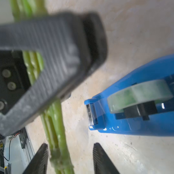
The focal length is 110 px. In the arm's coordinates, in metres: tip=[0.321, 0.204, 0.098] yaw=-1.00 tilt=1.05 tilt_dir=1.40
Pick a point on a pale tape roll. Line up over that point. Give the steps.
Pale tape roll: at (140, 93)
Going straight down, the gripper lands at: (107, 131)
Offset right in the picture ≈ 0.048 m
Offset up in the picture ≈ 0.039 m
Picture right, in the arm's axes = (cos(yaw), sin(yaw)) = (cos(-1.00), sin(-1.00)) = (0.540, -0.841)
Picture up, in the arm's axes = (-sin(yaw), cos(yaw)) = (0.841, 0.540)
Move = offset right * picture right + offset up * picture up = 0.048 * (0.540, -0.841) + 0.039 * (0.841, 0.540) = (0.059, -0.019) m
New position = tip + move = (0.321, 0.204) + (0.059, -0.019) = (0.380, 0.185) m
Length of the move = sqrt(0.059^2 + (-0.019)^2) = 0.062 m
Lined up to begin with (within 0.02 m)? 0.062 >= 0.02, so no
